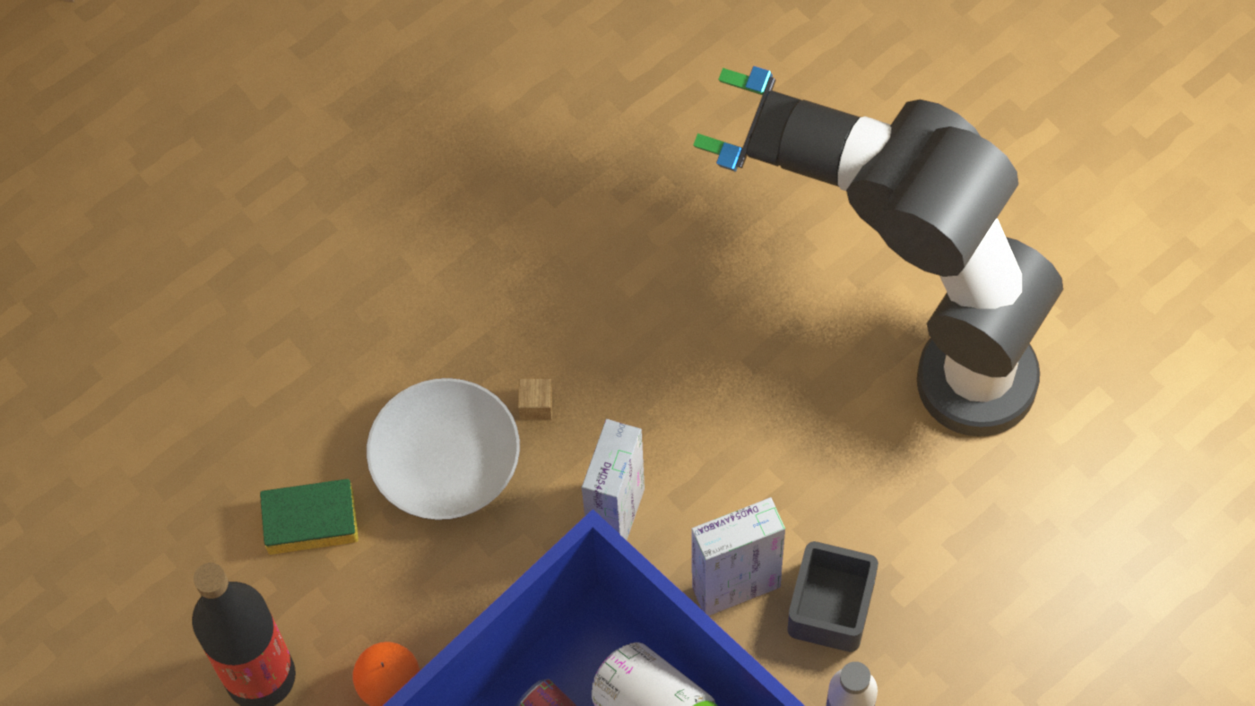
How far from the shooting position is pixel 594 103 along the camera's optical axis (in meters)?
2.92

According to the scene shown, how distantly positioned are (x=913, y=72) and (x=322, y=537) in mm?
890

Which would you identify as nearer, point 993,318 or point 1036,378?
point 993,318

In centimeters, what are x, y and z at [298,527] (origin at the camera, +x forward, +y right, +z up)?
(266.3, -35.3, -18.7)

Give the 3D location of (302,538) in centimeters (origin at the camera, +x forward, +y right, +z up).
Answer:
(265.7, -34.9, -20.0)

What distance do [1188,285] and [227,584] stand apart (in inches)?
44.91

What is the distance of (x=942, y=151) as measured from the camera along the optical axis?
7.964 ft

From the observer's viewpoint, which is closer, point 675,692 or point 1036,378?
point 675,692

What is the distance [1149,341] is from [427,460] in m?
0.81

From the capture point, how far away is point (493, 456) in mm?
2718

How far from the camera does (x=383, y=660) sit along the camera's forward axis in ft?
8.40

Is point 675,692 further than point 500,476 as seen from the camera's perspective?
No

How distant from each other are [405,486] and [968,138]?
732mm

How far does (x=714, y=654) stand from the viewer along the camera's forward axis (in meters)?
2.49

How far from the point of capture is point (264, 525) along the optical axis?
8.744ft

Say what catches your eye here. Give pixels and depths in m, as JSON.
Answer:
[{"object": "bottle", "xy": [241, 639], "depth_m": 2.433}, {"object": "bowl", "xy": [443, 448], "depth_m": 2.728}]

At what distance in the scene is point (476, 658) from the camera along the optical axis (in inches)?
98.75

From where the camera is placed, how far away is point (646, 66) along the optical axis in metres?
2.94
